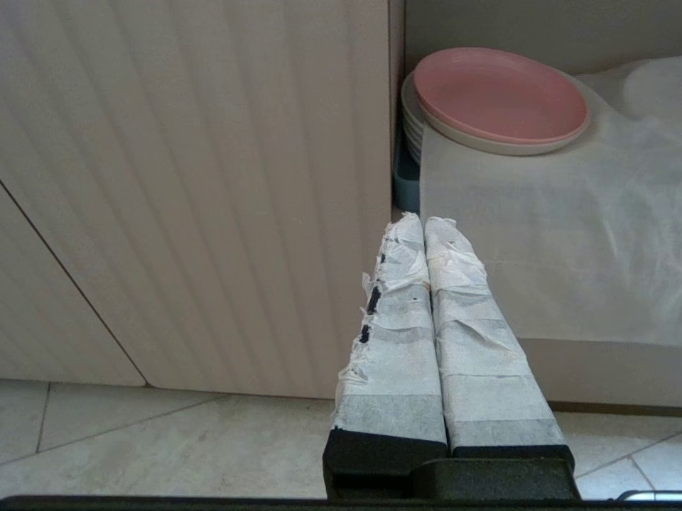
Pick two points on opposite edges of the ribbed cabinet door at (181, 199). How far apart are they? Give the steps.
Actual span: about 37.8 cm
Edges: (15, 199), (389, 199)
Apparent span = 389 - 15 = 374 px
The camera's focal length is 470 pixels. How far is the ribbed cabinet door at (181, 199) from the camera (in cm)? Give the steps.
Depth = focal length * actual span / apparent span = 470 * 37.8 / 374 = 47.5 cm
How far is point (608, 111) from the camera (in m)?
0.530
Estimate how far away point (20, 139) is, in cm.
41.7
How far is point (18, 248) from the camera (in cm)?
51.5
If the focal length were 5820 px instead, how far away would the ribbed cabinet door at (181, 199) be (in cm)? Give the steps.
Depth = focal length * actual span / apparent span = 5820 * 37.8 / 374 = 588.2 cm
